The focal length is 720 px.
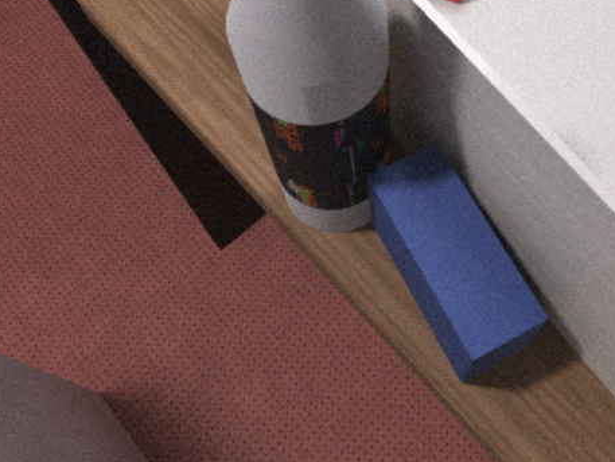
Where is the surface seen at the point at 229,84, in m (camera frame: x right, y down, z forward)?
(-0.059, -0.111, 0.543)

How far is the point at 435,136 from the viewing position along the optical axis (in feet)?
1.434

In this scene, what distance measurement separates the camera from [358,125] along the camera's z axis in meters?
0.364

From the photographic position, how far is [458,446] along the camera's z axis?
1143 mm

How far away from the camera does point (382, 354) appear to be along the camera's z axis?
1.207m

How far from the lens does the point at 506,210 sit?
40.6 centimetres

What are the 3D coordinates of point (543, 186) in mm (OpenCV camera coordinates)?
(116, -22, 344)

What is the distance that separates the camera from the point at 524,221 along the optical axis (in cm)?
39.2

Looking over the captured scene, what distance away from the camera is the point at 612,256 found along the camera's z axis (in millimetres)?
323

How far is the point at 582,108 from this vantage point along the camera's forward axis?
1.635 feet

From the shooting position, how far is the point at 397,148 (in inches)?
19.98
